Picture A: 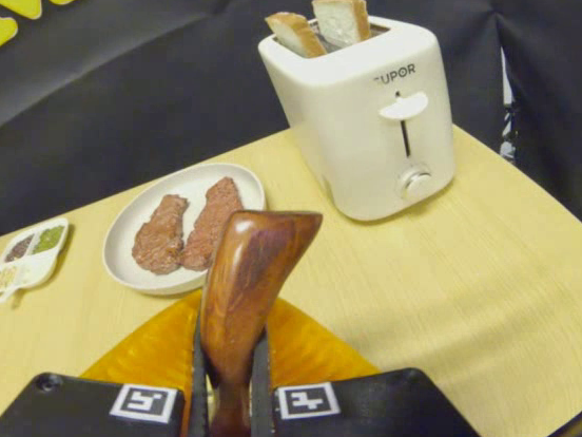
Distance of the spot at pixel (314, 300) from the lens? The camera is 0.273 m from the spot at pixel (314, 300).
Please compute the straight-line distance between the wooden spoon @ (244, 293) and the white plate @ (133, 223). They're about 0.355 m apart.
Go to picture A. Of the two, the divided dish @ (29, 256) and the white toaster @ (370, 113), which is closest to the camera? Pretty sure it's the white toaster.
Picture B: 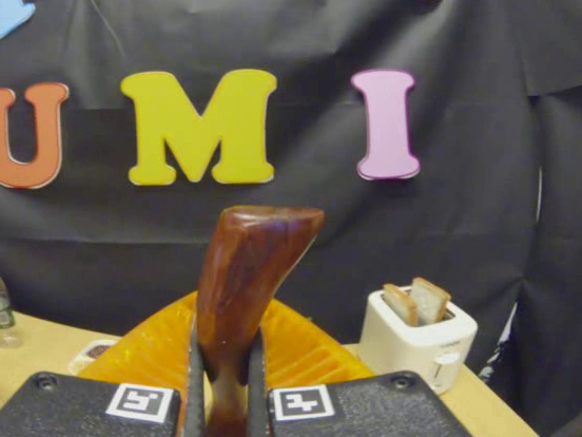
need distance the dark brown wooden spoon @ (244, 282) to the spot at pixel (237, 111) I'd say 0.729 m.
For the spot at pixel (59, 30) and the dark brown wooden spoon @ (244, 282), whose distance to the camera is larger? The spot at pixel (59, 30) is the farther one.
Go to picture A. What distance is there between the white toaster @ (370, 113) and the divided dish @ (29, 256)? Roughly 0.509 m.
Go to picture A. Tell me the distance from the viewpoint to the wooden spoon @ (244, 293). Depth: 0.097 m.
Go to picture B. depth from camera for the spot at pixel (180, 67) About 0.704 m.
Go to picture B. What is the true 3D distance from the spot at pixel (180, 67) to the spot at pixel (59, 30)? ~0.362 m
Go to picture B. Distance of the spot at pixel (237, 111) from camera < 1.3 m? yep
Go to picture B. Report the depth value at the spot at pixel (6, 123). Maybe 0.603 m.
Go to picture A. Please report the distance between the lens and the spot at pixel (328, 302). The camera is 0.268 m from the spot at pixel (328, 302).
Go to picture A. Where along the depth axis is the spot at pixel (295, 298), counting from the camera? Depth: 0.280 m.
